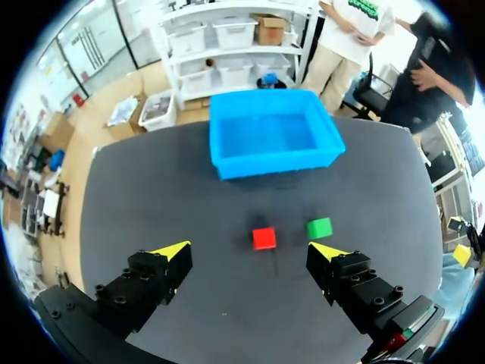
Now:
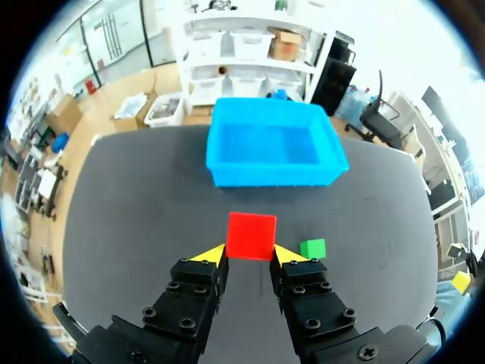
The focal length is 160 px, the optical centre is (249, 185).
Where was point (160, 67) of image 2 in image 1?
[145, 68]
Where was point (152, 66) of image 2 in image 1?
[137, 68]
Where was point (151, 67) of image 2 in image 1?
[136, 70]
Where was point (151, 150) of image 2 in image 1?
[153, 154]
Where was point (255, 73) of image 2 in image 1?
[242, 61]
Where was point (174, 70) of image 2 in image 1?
[160, 69]
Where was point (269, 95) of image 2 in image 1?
[259, 80]
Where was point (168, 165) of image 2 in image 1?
[173, 166]
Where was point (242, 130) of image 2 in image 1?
[239, 122]
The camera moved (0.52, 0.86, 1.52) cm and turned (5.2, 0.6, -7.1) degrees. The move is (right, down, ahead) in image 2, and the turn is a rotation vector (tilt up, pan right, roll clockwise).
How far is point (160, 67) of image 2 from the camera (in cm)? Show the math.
Same point in image 1: (145, 68)
Lens distortion: too large to triangulate
Estimated depth: about 189.2 cm
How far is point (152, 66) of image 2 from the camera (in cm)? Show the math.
Same point in image 1: (137, 68)
Lens distortion: too large to triangulate
Estimated depth: about 194.7 cm
